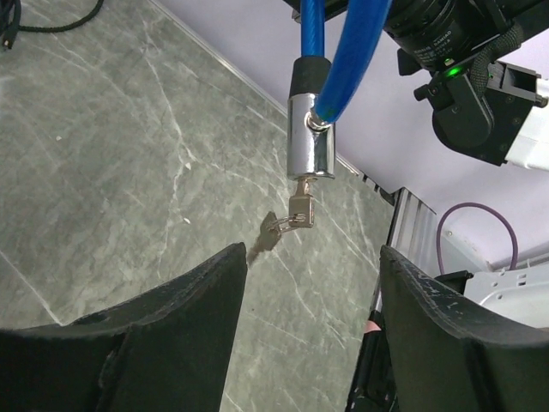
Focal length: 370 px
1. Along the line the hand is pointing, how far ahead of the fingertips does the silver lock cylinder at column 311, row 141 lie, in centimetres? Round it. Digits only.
5
